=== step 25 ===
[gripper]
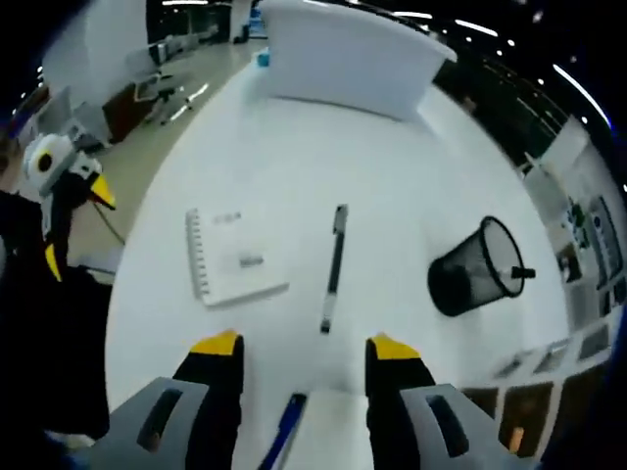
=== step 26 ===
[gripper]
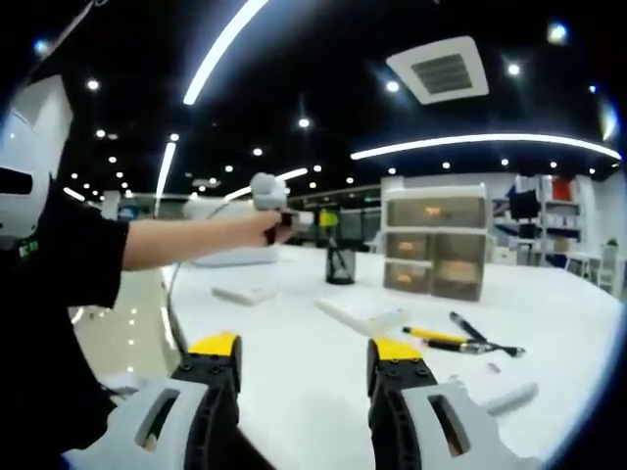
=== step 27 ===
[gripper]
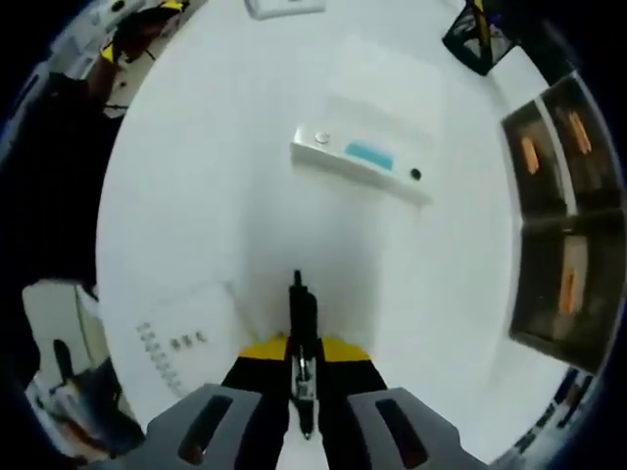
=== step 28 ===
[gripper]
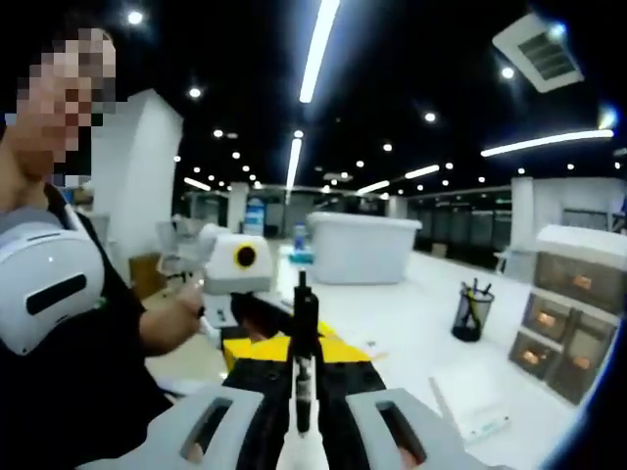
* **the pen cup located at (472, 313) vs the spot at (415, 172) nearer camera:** the pen cup located at (472, 313)
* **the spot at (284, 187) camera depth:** 585.9cm
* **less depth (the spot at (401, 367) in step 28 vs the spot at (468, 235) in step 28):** the spot at (401, 367) in step 28
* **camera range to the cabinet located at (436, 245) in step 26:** 35.0cm
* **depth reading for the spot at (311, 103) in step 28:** 272.1cm
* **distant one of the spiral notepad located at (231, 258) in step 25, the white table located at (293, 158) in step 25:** the white table
